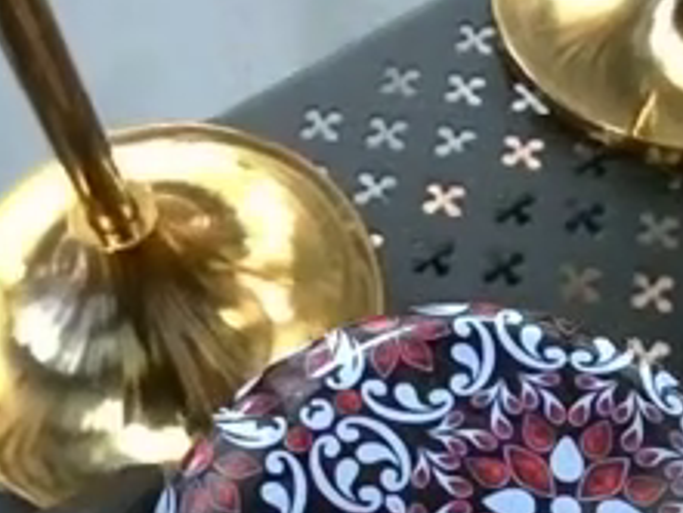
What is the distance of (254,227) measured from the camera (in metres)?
0.15

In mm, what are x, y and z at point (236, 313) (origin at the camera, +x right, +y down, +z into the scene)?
(-15, 8, 144)

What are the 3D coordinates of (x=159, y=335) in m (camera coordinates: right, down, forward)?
(-0.026, 0.011, 0.143)

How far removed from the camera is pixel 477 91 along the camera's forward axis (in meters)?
0.18

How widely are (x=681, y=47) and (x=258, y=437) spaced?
10.3cm

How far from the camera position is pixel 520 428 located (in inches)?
3.55

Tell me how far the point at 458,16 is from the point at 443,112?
0.070 feet

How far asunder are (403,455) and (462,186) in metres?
0.08

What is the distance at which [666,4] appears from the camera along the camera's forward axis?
16.0 centimetres

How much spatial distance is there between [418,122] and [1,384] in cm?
8.1

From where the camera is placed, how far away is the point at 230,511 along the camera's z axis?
0.09 metres

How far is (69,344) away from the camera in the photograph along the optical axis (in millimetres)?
144

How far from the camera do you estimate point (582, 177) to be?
0.549 ft

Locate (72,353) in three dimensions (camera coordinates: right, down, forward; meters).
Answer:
(-0.038, 0.014, 0.144)

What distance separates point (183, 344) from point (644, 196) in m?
0.08

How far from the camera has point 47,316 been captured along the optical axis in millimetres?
147

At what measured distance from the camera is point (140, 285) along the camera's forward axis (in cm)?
14.6

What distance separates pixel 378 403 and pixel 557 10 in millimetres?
97
